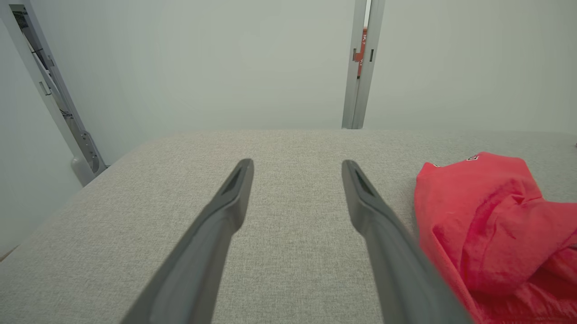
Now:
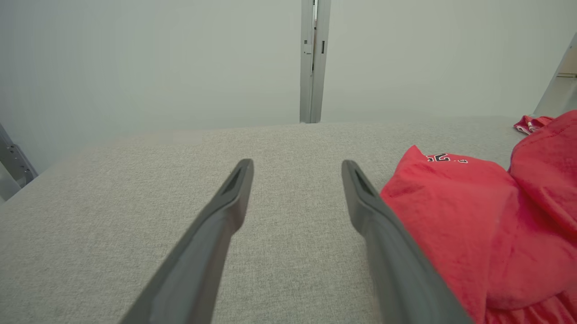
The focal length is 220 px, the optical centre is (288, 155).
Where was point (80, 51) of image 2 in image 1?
[150, 54]
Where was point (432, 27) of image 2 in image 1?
[487, 37]
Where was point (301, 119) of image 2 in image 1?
[343, 125]
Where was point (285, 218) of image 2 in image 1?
[344, 215]
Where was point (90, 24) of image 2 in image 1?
[161, 31]
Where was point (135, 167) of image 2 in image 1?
[203, 159]
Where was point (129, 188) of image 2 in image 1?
[201, 177]
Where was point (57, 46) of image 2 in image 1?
[130, 49]
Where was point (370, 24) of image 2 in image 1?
[421, 33]
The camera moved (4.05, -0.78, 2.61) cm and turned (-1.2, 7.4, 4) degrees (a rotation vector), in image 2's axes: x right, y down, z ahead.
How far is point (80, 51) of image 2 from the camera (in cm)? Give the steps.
Same point in image 1: (150, 54)
Lens distortion: too large to triangulate
Depth ~ 58.3 cm
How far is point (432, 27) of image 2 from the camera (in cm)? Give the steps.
Same point in image 1: (487, 37)
Lens distortion: too large to triangulate
Depth ~ 66.6 cm
